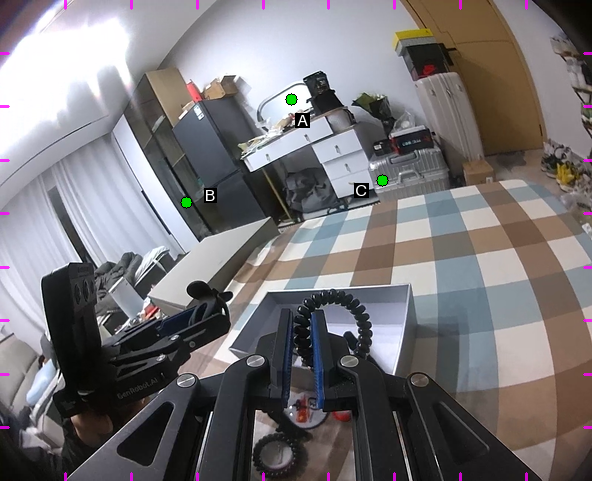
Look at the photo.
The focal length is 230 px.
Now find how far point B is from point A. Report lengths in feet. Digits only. 5.6
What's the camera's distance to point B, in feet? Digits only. 8.1
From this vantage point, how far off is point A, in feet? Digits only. 5.4
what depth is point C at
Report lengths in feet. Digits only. 4.1
